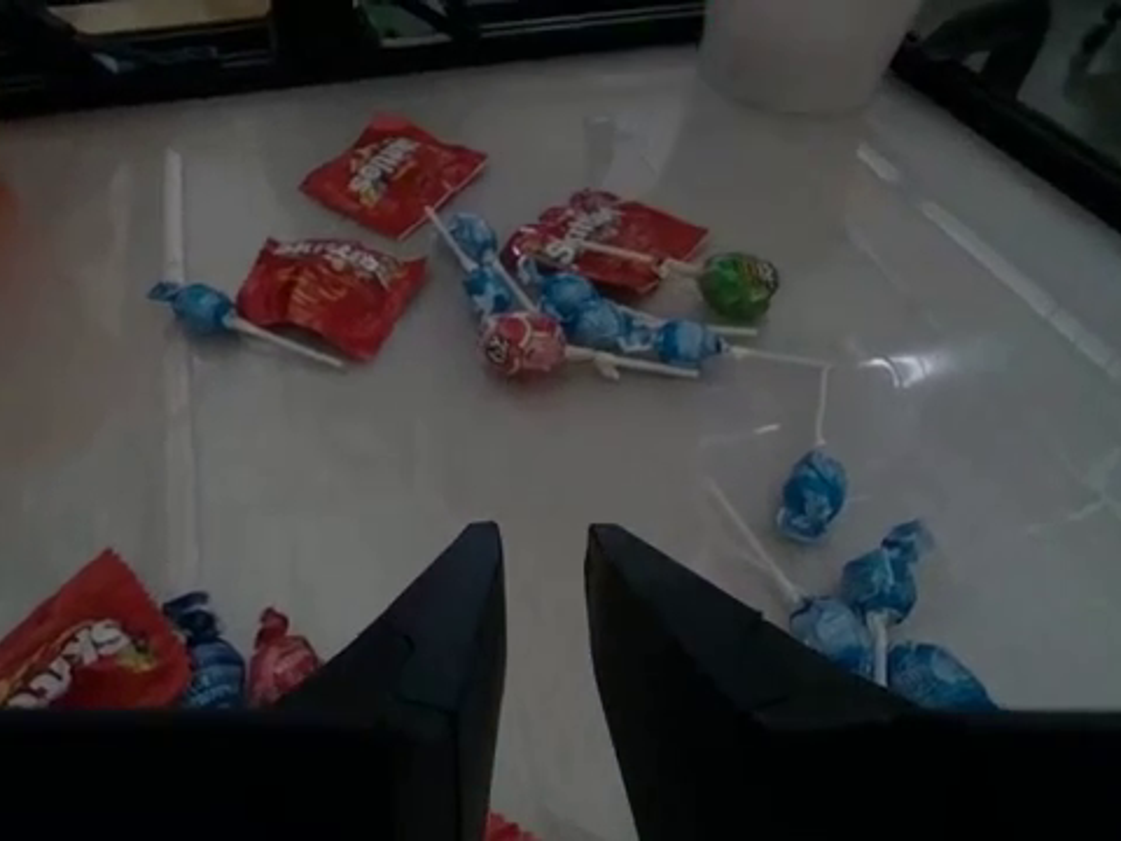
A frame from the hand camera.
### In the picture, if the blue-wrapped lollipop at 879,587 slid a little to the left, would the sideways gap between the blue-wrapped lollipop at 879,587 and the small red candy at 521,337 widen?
no

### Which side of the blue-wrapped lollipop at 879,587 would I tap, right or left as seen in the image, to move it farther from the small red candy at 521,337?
left

